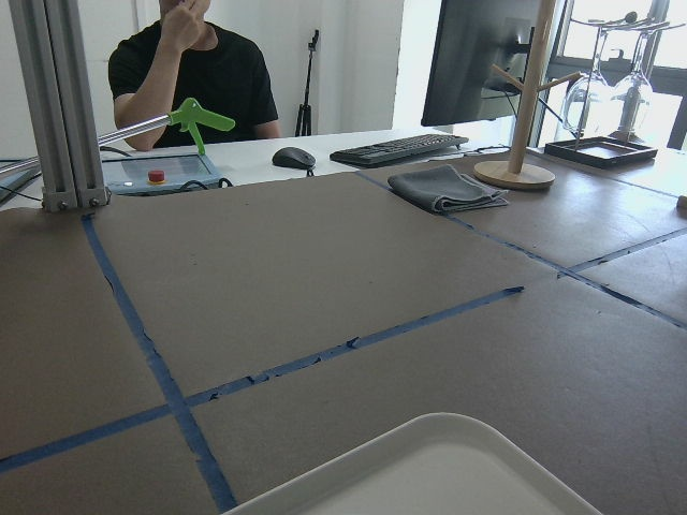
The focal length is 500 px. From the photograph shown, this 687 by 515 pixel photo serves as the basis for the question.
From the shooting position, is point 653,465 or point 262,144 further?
point 262,144

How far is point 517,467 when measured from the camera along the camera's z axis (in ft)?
0.879

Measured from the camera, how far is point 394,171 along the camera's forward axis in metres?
0.826

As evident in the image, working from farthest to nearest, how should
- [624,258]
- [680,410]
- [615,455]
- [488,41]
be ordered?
[488,41], [624,258], [680,410], [615,455]

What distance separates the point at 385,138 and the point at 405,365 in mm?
1259

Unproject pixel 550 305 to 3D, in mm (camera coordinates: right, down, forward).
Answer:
(184, 40, 446)

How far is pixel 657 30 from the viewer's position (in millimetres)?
915

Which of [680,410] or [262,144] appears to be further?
[262,144]

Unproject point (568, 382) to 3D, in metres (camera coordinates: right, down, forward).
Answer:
(0.156, 0.085, 0.348)

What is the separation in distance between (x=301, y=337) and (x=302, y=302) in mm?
54

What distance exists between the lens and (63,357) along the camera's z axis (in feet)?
1.123

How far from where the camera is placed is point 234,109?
4.883 feet

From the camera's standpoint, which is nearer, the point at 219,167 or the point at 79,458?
the point at 79,458

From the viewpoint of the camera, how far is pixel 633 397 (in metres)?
0.337

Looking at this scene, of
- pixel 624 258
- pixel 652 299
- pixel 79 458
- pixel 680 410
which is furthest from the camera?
pixel 624 258

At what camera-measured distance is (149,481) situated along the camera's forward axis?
25.7cm

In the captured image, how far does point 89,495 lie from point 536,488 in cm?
22.7

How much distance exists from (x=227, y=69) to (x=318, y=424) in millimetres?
1363

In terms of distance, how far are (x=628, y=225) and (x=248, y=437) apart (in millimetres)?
576

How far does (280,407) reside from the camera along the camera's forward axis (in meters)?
0.311

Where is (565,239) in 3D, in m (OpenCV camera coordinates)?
(0.261, -0.024, 0.589)

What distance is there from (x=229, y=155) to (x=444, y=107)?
558 mm

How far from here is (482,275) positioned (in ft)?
1.625
